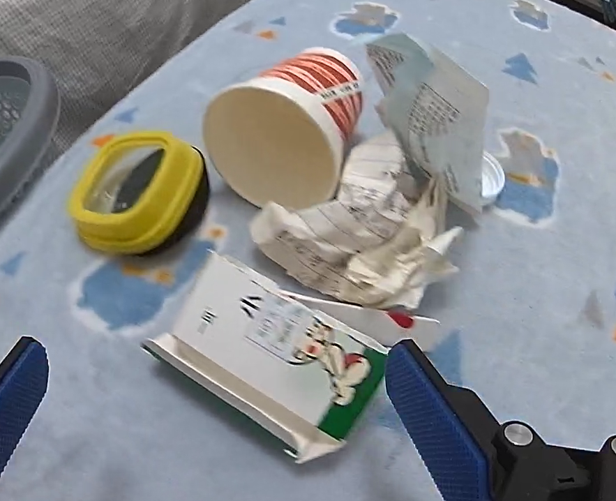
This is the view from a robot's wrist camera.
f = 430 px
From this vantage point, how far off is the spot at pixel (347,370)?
I'd estimate 143 millimetres.
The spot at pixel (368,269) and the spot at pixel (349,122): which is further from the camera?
That would be the spot at pixel (349,122).
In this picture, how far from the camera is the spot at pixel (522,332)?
Close to 190 millimetres.
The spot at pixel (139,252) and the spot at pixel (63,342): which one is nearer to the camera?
The spot at pixel (63,342) sits closer.
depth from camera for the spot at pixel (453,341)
187 millimetres, roughly.
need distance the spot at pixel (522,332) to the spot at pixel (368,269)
Estimated: 89 millimetres.
